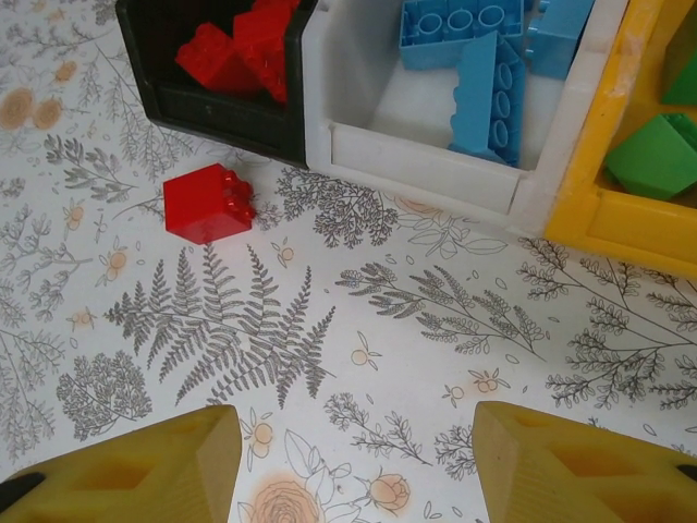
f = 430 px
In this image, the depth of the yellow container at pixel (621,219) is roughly 6.4 in.
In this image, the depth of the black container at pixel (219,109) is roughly 9.3 in.
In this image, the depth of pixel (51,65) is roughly 14.1 in.
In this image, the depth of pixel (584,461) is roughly 2.8 in.
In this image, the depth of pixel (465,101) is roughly 8.0 in.
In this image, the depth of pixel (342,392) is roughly 8.7 in.
